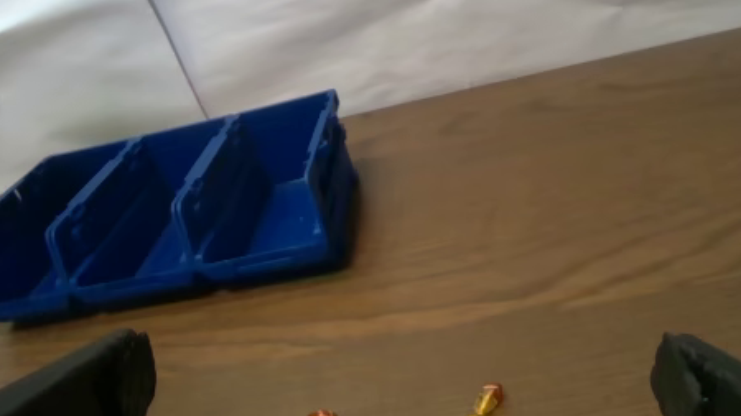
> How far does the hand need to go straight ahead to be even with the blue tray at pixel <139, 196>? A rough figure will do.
Still 328 mm.
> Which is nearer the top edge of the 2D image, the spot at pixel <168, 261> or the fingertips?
The spot at pixel <168, 261> is nearer the top of the 2D image than the fingertips.
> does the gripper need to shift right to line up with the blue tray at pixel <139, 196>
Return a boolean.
false
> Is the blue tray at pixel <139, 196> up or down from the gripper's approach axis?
Move the gripper down.
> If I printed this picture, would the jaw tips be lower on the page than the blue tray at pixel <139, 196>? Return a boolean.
True.
